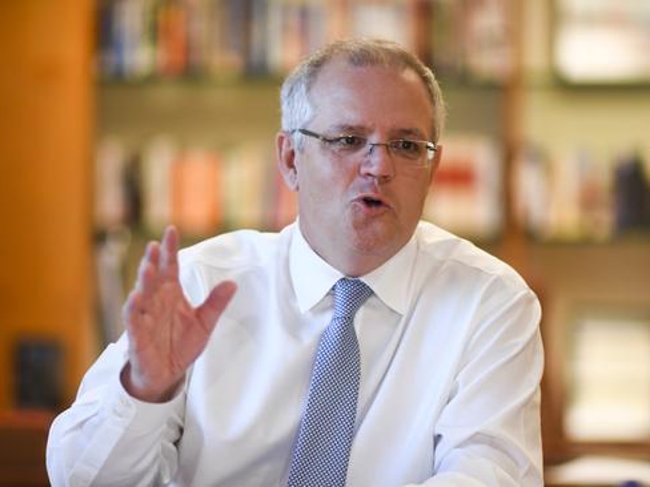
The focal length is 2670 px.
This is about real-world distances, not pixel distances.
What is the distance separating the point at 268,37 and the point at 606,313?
1.61 meters

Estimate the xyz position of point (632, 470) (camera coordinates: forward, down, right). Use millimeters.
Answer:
(4713, 401, 542)

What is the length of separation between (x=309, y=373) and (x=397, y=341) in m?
0.15

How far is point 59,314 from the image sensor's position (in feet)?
29.1

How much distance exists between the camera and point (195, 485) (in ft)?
12.6

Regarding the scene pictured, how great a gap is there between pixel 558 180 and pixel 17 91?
72.5 inches

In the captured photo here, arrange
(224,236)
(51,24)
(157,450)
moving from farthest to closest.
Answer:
1. (51,24)
2. (224,236)
3. (157,450)

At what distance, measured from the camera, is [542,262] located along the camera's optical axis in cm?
948

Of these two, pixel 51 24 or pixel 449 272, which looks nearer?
pixel 449 272

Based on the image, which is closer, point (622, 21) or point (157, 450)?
point (157, 450)

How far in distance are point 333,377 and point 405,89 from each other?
0.42 meters

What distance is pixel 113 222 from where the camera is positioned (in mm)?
9037

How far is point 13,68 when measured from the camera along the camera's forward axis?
8.74m

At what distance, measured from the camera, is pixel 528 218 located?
29.8 feet

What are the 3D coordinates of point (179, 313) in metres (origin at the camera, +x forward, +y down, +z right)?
(3.36, 0.09, -0.18)

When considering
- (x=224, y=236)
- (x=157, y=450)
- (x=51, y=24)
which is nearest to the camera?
(x=157, y=450)

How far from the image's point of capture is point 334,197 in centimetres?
389

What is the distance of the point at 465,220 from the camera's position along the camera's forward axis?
9.07 metres

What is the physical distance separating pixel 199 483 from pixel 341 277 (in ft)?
1.27

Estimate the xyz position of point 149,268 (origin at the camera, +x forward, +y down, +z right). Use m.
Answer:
(3.28, 0.03, -0.22)

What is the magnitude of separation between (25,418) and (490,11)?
365 cm

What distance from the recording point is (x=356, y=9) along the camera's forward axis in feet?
29.5

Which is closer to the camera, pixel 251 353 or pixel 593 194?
pixel 251 353
